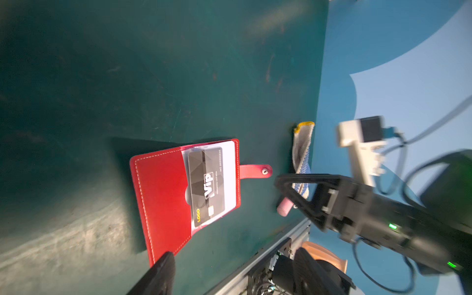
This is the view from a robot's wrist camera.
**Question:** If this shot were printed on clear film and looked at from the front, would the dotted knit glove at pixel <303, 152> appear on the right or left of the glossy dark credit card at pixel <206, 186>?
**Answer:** Right

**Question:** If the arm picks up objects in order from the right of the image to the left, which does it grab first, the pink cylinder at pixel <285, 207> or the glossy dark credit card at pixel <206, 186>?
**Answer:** The pink cylinder

